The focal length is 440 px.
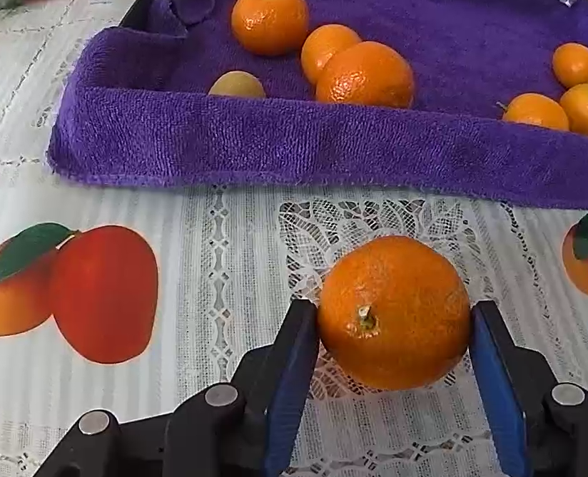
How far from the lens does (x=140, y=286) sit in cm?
14.5

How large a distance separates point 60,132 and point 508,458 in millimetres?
192

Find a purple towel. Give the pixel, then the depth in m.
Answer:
[401, 147], 0.153 m

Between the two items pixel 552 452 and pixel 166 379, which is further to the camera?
pixel 166 379

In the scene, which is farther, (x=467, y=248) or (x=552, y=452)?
(x=467, y=248)

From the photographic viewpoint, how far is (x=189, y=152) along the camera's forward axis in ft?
0.49

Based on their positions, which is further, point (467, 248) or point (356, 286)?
point (467, 248)

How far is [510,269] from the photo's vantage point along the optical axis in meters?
0.16

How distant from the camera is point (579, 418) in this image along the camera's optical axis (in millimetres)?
61

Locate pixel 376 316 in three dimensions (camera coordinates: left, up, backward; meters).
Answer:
(-0.019, -0.019, -0.101)

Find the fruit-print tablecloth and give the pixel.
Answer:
[187, 219]

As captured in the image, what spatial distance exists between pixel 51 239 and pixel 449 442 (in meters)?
0.16

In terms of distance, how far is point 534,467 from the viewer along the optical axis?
0.193 ft

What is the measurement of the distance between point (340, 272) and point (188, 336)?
0.189ft

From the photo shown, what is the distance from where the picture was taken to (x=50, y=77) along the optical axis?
0.666 feet

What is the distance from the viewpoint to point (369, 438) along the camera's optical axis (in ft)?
0.40

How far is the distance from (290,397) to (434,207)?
0.11m

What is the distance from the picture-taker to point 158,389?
126mm

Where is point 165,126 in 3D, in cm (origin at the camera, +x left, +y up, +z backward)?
(4.5, 3.7, -14.4)
